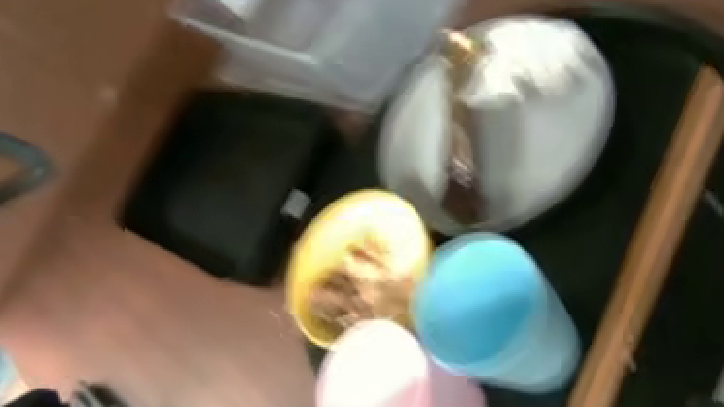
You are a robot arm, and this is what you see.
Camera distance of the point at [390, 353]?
36.9 cm.

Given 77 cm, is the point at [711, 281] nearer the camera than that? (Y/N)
Y.

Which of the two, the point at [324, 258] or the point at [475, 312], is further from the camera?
The point at [324, 258].

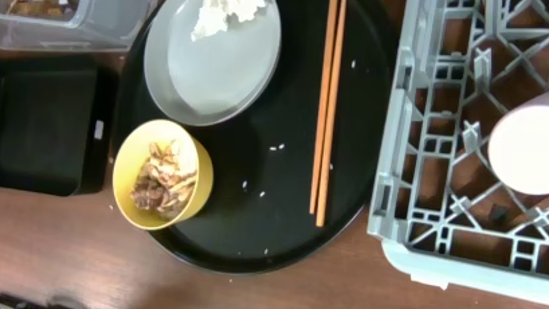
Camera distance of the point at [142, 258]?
53.8 cm.

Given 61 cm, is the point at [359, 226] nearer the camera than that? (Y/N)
Y.

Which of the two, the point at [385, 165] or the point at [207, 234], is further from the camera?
The point at [207, 234].

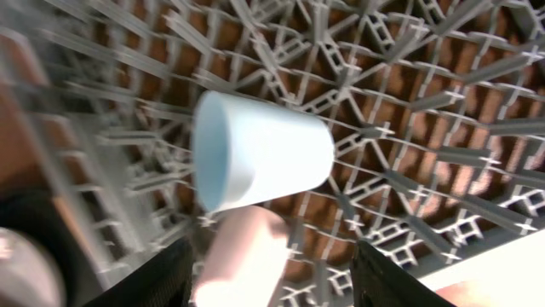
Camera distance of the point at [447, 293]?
29.3 cm.

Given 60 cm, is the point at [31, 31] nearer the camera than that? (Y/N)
Y.

